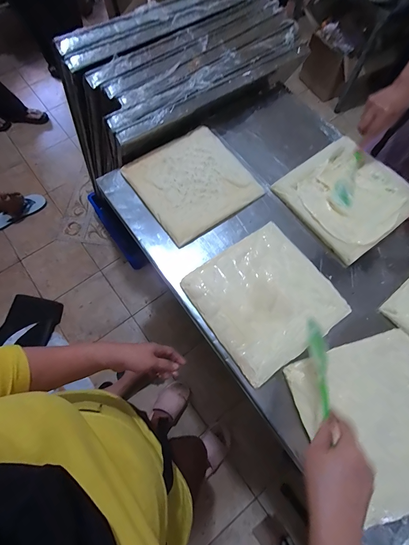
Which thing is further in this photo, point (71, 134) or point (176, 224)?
point (71, 134)

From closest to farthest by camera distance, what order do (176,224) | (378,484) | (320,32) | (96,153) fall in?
(378,484)
(176,224)
(96,153)
(320,32)

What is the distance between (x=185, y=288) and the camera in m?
0.561

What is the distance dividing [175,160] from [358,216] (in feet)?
1.465

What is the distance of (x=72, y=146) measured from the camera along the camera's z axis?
172.1 cm

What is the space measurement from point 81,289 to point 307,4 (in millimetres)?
2174

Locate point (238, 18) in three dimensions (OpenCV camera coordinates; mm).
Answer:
(92, -696, 757)

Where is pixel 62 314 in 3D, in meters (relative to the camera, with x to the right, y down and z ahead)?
(-0.680, 0.201, 1.320)

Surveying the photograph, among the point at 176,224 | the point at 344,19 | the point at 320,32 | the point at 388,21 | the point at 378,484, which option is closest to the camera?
the point at 378,484

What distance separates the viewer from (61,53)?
2.026ft

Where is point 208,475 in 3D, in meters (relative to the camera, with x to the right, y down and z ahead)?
(0.017, 0.800, 1.091)

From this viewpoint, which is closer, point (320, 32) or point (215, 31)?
point (215, 31)

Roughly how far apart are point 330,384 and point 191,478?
1.676ft

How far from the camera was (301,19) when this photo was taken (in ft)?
5.781

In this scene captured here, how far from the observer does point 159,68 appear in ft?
2.186

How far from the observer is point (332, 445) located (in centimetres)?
32.6

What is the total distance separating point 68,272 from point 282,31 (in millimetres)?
1312

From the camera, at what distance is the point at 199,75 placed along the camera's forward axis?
0.675m

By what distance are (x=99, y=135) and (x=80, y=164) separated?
1.000 m

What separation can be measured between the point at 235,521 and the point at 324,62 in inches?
93.60

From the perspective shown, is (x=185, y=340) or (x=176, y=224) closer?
(x=176, y=224)

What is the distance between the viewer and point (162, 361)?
19.51 inches

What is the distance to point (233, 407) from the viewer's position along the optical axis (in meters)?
1.190
